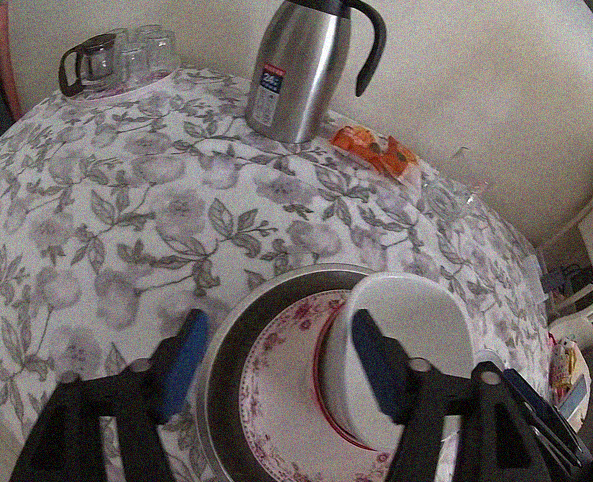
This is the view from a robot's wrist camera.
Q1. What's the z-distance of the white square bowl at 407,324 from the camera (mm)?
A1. 172 mm

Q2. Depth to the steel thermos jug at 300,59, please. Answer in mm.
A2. 281 mm

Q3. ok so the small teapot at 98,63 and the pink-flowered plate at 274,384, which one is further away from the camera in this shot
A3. the small teapot

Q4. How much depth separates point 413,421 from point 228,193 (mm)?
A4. 253 mm

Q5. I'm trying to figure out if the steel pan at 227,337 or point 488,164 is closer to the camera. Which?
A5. the steel pan at 227,337

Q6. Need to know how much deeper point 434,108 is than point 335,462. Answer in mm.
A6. 285 mm

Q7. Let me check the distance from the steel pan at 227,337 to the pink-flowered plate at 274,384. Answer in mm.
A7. 54 mm

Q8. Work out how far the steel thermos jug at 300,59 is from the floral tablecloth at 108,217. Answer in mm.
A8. 306 mm

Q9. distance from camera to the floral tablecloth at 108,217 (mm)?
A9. 241 mm

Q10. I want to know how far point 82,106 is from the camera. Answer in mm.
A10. 316 mm

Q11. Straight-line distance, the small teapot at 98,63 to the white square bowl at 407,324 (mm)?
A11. 632 mm

